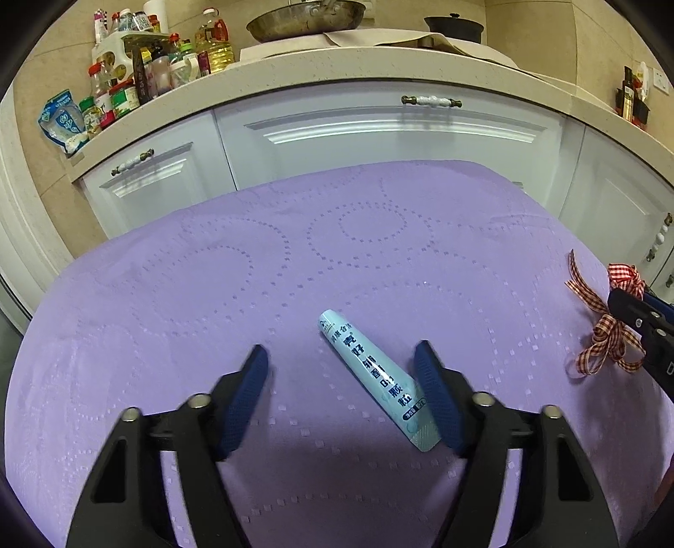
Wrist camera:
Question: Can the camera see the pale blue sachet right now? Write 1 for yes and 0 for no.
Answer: 1

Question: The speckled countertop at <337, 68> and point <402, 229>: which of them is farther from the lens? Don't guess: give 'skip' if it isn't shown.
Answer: the speckled countertop at <337, 68>

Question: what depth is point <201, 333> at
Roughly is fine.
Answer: about 6 in

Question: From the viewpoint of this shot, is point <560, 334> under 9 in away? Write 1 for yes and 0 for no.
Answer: 1

